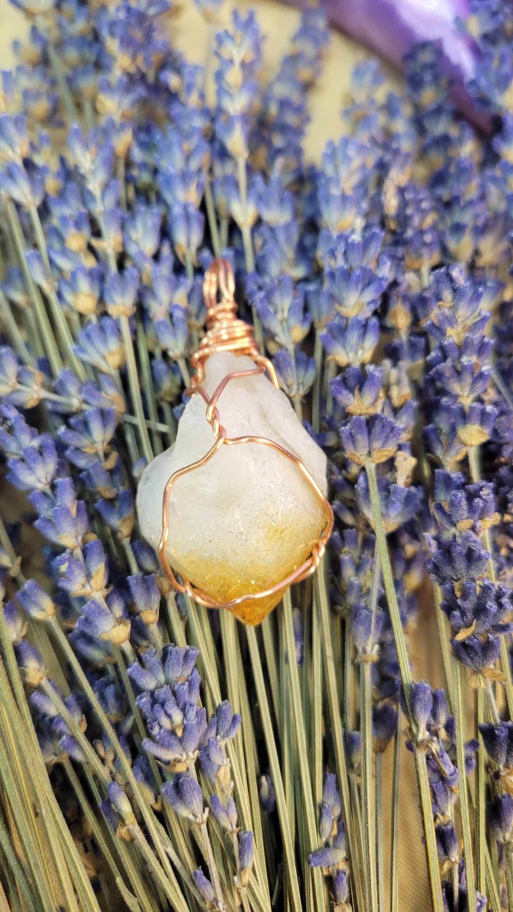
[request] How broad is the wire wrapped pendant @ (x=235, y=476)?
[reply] 0.024 meters.
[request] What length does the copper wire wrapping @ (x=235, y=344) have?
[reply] 0.048 meters.
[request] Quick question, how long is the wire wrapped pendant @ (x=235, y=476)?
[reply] 0.046 meters.
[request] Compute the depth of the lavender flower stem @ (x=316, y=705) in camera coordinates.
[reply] 0.107 meters.
